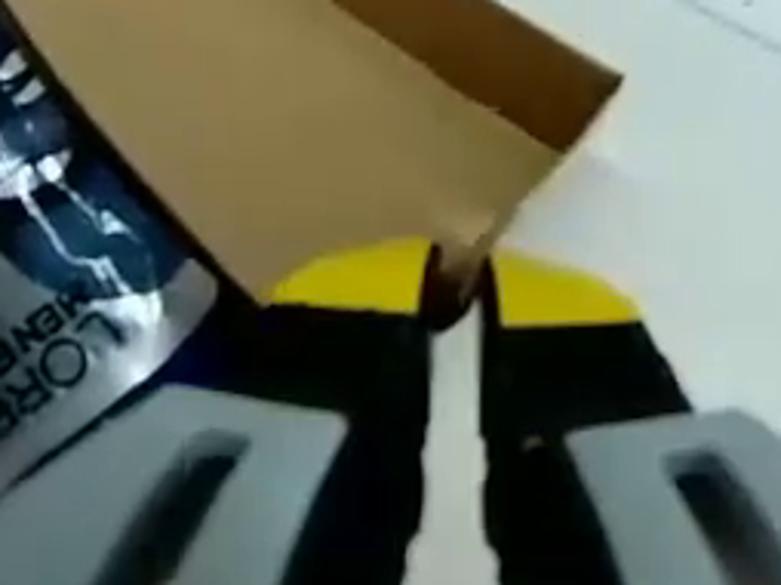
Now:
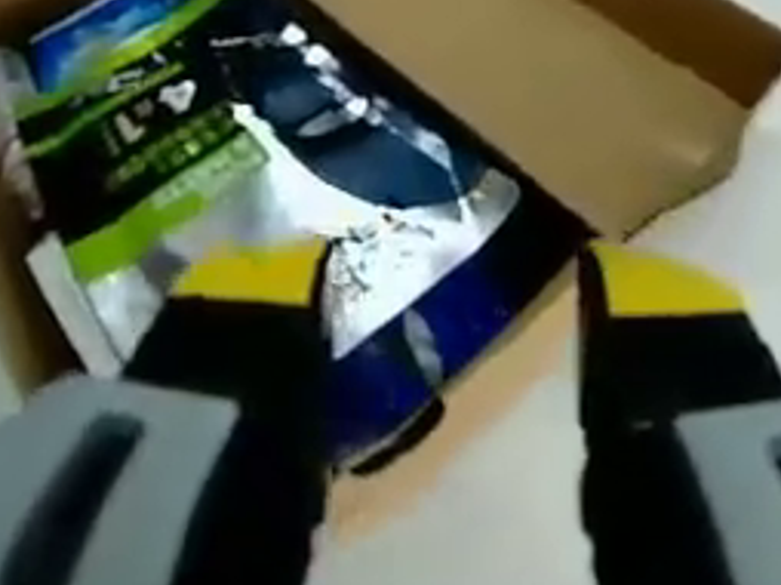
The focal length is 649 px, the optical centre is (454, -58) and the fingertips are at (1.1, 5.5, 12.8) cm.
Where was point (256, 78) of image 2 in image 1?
out of view
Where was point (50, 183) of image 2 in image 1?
out of view
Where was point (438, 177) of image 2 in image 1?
[130, 264]
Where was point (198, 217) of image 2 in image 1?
out of view
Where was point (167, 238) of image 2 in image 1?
out of view
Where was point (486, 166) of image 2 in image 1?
[186, 253]
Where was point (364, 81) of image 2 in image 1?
[72, 137]
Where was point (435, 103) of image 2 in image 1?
[130, 170]
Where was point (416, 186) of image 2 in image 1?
[105, 274]
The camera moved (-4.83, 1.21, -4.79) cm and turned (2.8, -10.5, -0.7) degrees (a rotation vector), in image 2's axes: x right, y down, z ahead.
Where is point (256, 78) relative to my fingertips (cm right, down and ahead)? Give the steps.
In image 1: out of view, so can't triangulate
Depth by eye ~ 21.7 cm
Right of the camera ~ -7.0 cm
Down from the camera ~ 4.8 cm
Offset = (right, down, depth) - fingertips = (-7.0, 4.8, 21.7) - (1.1, 5.5, 12.8) = (-8.1, -0.7, 8.9) cm
Between the fingers? no
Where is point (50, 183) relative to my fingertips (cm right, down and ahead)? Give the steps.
In image 1: out of view, so can't triangulate
Depth by eye ~ 17.7 cm
Right of the camera ~ -13.6 cm
Down from the camera ~ 8.1 cm
Offset = (right, down, depth) - fingertips = (-13.6, 8.1, 17.7) - (1.1, 5.5, 12.8) = (-14.7, 2.6, 4.9) cm
Between the fingers? no
